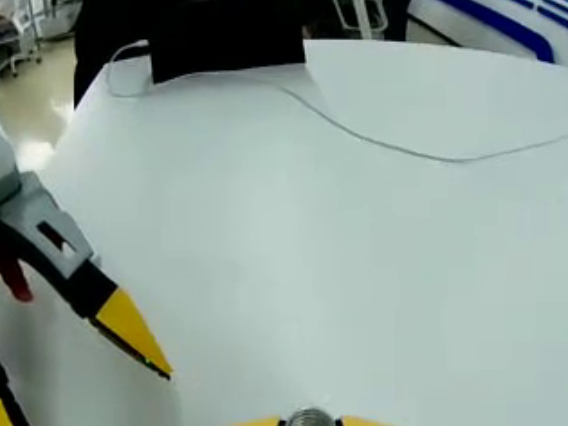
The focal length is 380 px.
Query: Tell me how far it is between the surface at (x=498, y=120) and the surface at (x=426, y=291). Answer in m.
Result: 0.330 metres
Query: Tell me how far it is between the surface at (x=240, y=407) and the surface at (x=44, y=289). Answer in m.
Result: 0.176 metres
Query: Tell me how far it is between the surface at (x=233, y=87) and the surface at (x=123, y=143). Answer in m.
Result: 0.169 metres
Query: What's the camera depth reading for the surface at (x=435, y=175)? Answer in m.
Result: 0.344 metres
